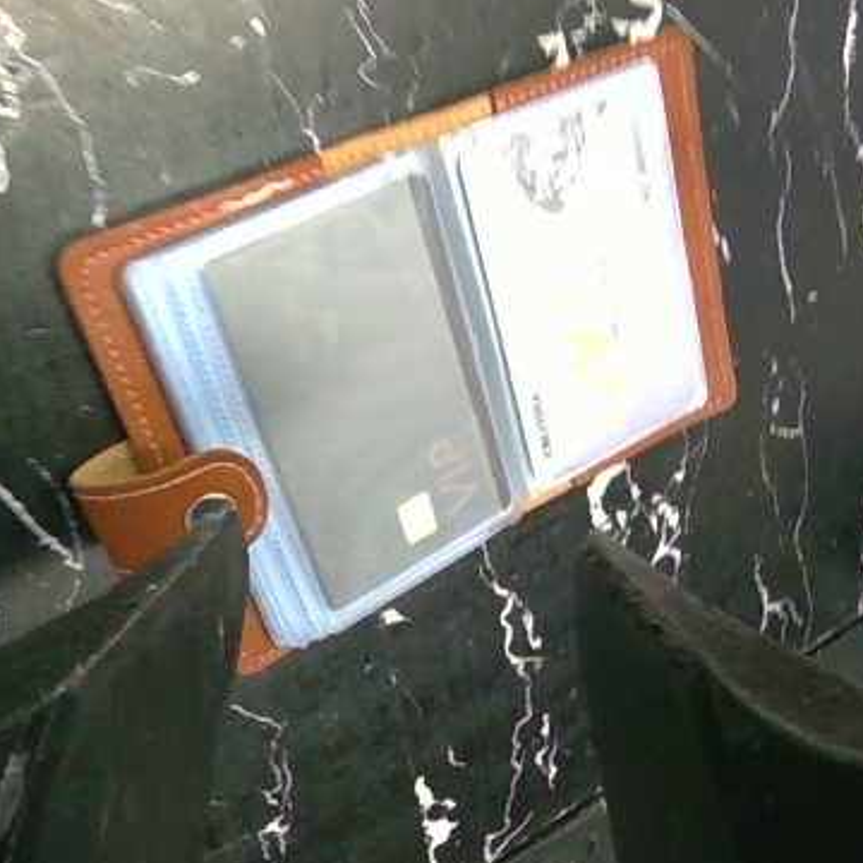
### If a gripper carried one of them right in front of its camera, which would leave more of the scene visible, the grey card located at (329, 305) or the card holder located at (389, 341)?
the grey card

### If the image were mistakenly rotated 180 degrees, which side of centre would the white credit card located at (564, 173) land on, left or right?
left

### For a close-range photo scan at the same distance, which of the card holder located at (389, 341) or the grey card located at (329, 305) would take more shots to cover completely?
the card holder

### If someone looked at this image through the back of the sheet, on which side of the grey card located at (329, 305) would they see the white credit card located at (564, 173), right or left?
left

